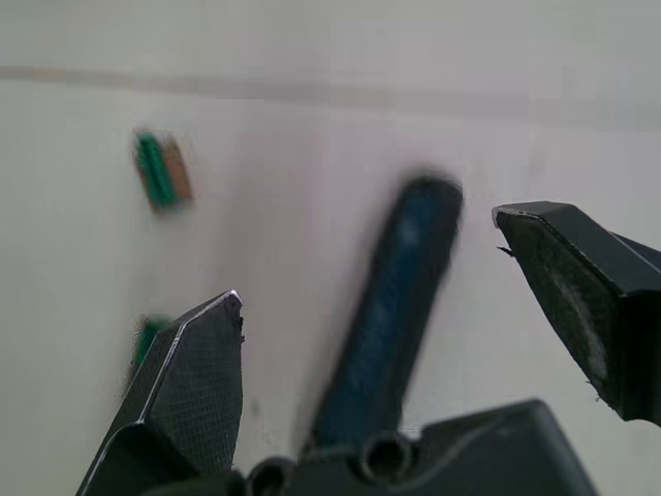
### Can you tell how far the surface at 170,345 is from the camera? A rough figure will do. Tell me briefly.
Seen from the camera, the surface at 170,345 lies at a depth of 3 in.

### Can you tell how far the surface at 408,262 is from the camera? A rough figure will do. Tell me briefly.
Seen from the camera, the surface at 408,262 lies at a depth of 8 in.

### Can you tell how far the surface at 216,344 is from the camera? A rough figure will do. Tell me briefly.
Seen from the camera, the surface at 216,344 lies at a depth of 4 in.

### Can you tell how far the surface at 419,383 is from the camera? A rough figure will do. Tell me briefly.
Seen from the camera, the surface at 419,383 lies at a depth of 8 in.

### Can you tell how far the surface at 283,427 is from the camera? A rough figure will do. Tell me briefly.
Seen from the camera, the surface at 283,427 lies at a depth of 8 in.

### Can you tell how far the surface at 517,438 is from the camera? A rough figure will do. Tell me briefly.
Seen from the camera, the surface at 517,438 lies at a depth of 2 in.

